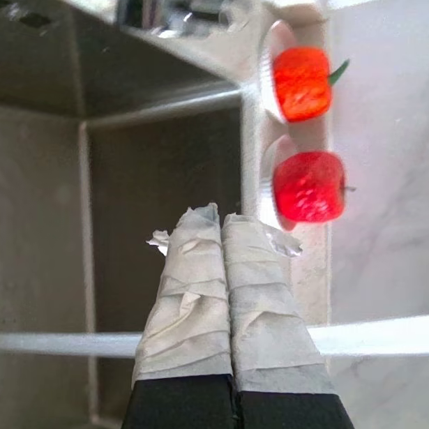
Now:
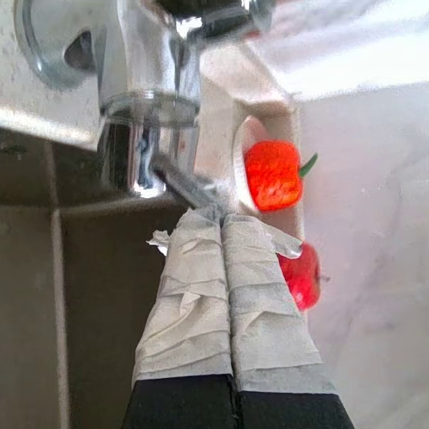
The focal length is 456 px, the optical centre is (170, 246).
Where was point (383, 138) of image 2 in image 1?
[420, 46]
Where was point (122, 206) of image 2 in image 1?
[147, 116]
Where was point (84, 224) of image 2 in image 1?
[111, 134]
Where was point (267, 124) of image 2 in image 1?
[297, 33]
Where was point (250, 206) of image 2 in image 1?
[277, 115]
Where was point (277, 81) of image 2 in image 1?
out of view
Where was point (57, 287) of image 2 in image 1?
[83, 197]
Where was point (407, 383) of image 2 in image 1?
out of view
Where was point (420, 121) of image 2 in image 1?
out of view
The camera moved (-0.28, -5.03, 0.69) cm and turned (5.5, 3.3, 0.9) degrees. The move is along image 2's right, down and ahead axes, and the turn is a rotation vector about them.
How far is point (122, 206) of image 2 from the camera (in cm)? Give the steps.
Match in image 1: (147, 116)
Lens distortion: small
With the camera's turn undone = (147, 116) rotated by (-5.5, -3.3, -0.9) degrees = (120, 162)
Shift in y = 162 − 206 = -44 px
Pixels from centre = 162 − 246 = -84 px
Depth = (focal length × move down − pixels from centre × move ahead) / shift = (456 × (-5.03) − (-84) × 0.69) / (-44) = (-2293.68 − (-57.96)) / (-44) = -2235.72 / (-44) = 50.8 cm
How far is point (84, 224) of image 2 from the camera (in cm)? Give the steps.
Match in image 1: (111, 134)
Lens distortion: small
With the camera's turn undone = (111, 134) rotated by (-5.5, -3.3, -0.9) degrees = (84, 180)
Shift in y = 180 − 224 = -44 px
Pixels from centre = 180 − 246 = -66 px
Depth = (focal length × move down − pixels from centre × move ahead) / shift = (456 × (-5.03) − (-66) × 0.69) / (-44) = (-2293.68 − (-45.54)) / (-44) = -2248.14 / (-44) = 51.1 cm
